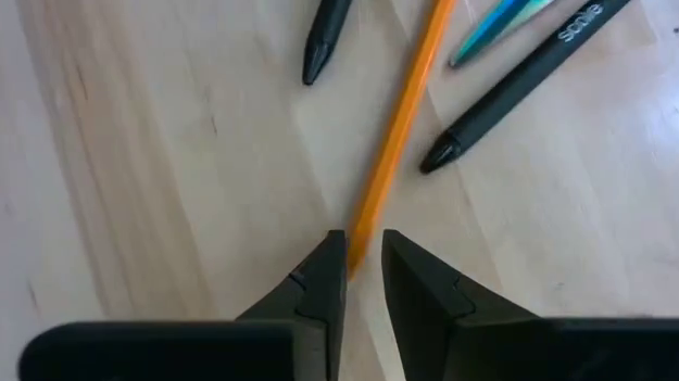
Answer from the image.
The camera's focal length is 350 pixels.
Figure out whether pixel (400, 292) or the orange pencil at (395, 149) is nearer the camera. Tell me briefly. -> It's pixel (400, 292).
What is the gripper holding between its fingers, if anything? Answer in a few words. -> Nothing gripped yet
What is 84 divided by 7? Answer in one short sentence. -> 84 divided by 7 is 12.
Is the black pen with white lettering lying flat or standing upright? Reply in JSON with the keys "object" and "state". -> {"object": "black pen with white lettering", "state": "lying flat"}
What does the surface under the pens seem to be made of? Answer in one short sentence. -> It seems to be made of light-coloured wood.
